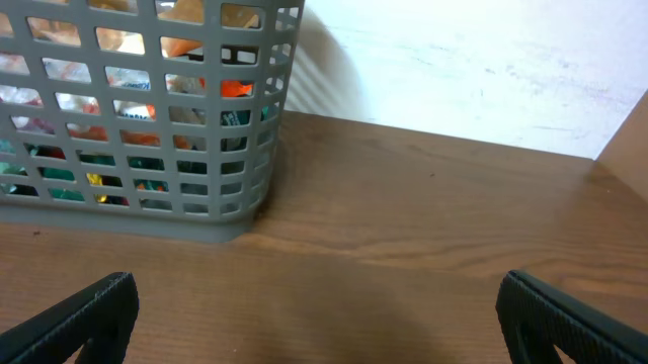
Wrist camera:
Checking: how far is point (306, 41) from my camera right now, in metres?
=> 0.547 metres
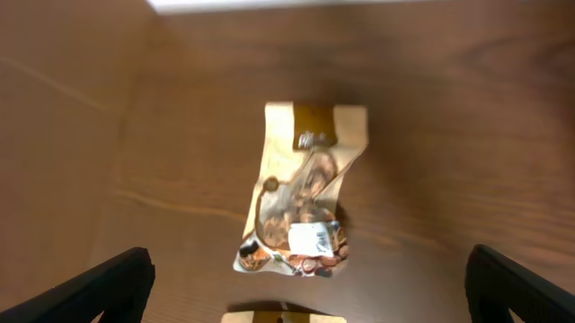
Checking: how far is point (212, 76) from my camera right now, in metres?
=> 0.484 metres
